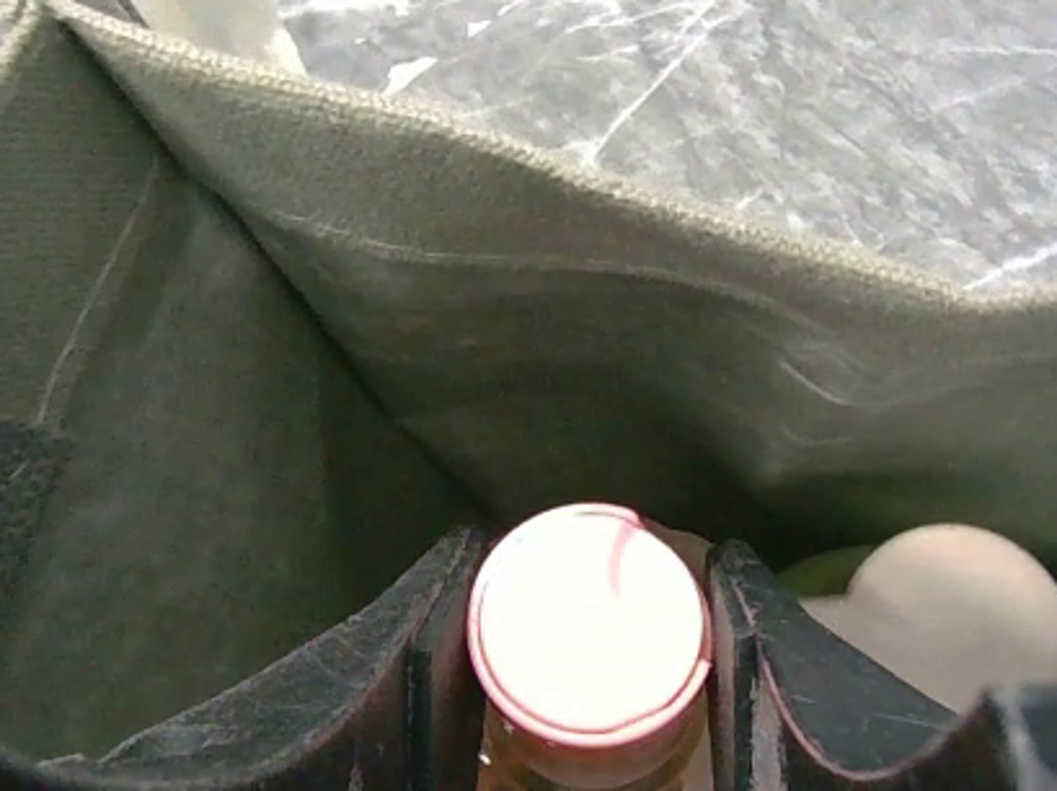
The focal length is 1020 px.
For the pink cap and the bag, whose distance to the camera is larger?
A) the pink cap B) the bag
B)
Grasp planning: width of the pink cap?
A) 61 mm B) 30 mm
B)
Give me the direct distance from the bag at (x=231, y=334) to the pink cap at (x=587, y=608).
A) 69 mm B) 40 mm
A)
